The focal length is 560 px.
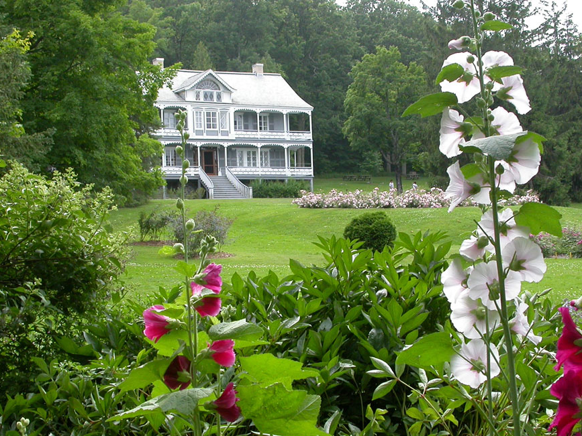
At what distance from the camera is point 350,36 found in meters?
57.7

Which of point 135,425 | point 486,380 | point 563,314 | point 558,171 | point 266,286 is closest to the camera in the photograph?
point 563,314

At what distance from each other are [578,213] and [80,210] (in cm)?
2136

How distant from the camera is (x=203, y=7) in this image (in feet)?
191

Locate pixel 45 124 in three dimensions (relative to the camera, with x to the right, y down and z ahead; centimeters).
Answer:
(-711, -271, 1622)

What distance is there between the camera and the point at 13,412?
175cm

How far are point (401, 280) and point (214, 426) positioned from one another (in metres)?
1.02

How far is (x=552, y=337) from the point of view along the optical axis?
1692 mm

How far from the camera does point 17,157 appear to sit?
12.7 metres

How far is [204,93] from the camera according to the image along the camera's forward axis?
130 feet

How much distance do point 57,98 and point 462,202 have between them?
17.7 m

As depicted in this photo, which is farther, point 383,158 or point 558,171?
point 383,158

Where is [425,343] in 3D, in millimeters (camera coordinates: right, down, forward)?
(230, 214, 967)

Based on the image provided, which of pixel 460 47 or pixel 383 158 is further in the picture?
pixel 383 158

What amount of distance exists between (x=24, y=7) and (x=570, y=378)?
1827cm

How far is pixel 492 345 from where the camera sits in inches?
46.8

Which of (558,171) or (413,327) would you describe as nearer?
(413,327)

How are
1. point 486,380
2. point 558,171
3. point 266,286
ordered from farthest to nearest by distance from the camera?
point 558,171 → point 266,286 → point 486,380

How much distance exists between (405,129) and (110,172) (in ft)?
91.2

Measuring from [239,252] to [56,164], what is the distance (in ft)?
19.7

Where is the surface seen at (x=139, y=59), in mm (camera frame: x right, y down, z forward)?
(-4811, -5034, 17806)

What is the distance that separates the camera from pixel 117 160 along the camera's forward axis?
16.8 m

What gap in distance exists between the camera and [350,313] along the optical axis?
76.9 inches
